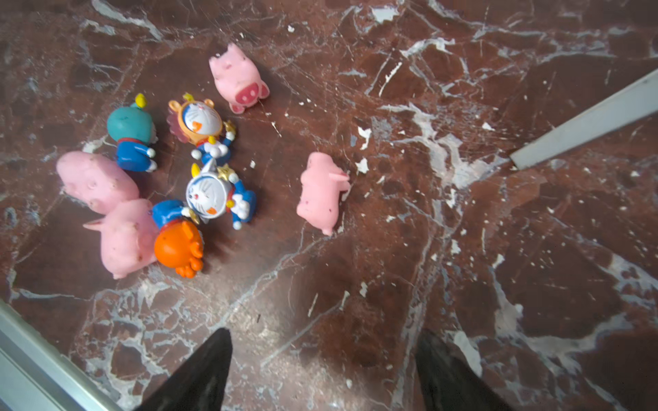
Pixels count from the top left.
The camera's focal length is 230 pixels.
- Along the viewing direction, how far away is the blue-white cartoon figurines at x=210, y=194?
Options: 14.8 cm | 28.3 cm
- 14.8 cm
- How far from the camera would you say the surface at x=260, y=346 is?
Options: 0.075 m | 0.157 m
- 0.157 m
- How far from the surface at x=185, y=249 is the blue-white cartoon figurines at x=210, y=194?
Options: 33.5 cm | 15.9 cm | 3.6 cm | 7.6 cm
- 3.6 cm
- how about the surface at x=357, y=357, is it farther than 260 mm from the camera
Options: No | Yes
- No
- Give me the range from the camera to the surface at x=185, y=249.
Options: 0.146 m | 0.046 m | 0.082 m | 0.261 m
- 0.146 m
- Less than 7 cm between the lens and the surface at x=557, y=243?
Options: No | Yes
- No
